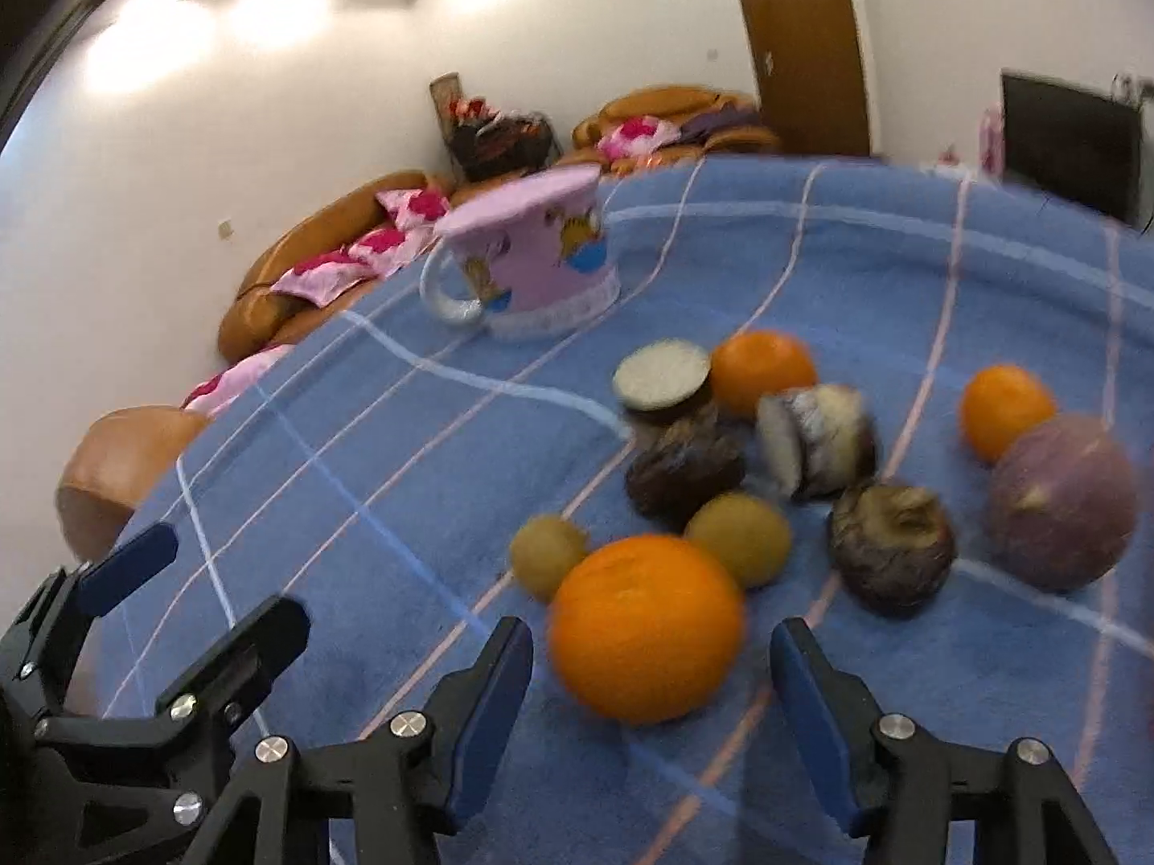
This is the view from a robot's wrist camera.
Which direction, right or left, must x grow across the image so that the large orange seen at (649, 619) gets a larger x than the purple fruit seen at (1065, 499)?
Left
Working up from the photo's lower edge, would the purple fruit seen at (1065, 499) be met later than the pink mug?
No
Of the pink mug or the purple fruit seen at (1065, 499), which would a right-moving sweep hit last?
The purple fruit
Suppose a cable pulls the pink mug and the large orange seen at (649, 619) toward the lens at the same speed. Does the large orange seen at (649, 619) arrive first?
Yes
